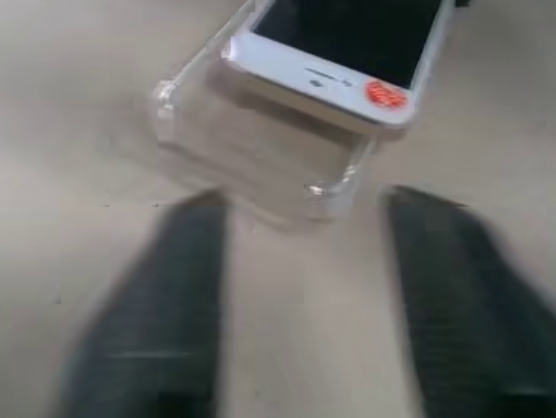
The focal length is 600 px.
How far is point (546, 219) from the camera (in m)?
0.157
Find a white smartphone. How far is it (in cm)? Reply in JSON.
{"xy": [344, 38], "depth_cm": 17.5}
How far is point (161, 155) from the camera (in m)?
0.151
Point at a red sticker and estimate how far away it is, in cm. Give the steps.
Location: (388, 98)
Edge pixels: (365, 88), (404, 103)
Size in pixels = sqrt((404 - 365)^2 + (103 - 88)^2) = 42 px
Actual size: about 1.1 cm
Distance = focal length * actual size / size in pixels = 600 * 1.1 / 42 = 15.7 cm
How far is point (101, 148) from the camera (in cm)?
14.9
